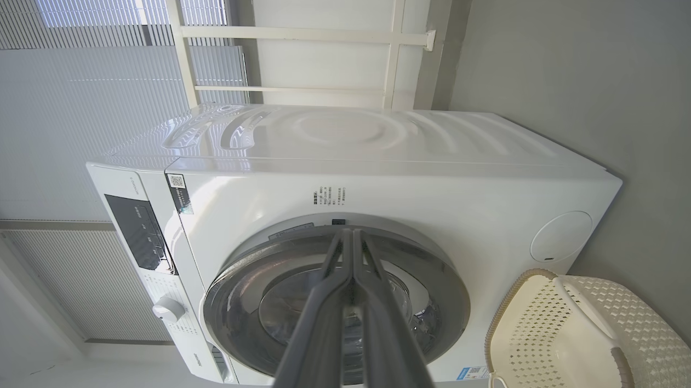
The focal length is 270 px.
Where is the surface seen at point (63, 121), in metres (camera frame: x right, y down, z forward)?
(-1.188, -0.308, 1.076)

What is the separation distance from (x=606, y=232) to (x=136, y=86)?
146.2cm

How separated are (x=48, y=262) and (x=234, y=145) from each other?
5.918ft

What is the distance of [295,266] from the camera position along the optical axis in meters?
0.409

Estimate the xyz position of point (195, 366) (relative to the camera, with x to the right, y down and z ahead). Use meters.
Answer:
(-0.346, 0.400, 0.607)

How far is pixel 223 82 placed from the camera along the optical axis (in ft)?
3.378

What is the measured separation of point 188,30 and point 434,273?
1068 millimetres

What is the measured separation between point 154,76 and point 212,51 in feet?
0.849

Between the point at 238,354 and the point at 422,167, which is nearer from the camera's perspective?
the point at 422,167

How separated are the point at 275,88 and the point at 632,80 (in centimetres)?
100.0

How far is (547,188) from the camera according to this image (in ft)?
1.242

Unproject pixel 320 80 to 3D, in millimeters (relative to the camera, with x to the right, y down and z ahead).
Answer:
(-94, -433, 1018)

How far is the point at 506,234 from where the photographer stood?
1.374 ft

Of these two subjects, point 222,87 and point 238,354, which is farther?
point 222,87

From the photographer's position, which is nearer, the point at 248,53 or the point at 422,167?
the point at 422,167

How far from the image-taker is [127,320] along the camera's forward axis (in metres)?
1.619

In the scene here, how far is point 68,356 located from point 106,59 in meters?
1.839

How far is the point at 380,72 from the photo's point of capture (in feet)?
3.301

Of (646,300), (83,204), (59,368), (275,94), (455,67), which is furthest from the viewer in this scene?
(59,368)

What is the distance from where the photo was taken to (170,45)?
96.1 cm

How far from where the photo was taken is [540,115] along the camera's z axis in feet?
1.834

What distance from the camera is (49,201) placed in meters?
1.258

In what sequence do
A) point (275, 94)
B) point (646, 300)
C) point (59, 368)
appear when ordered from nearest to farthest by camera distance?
1. point (646, 300)
2. point (275, 94)
3. point (59, 368)
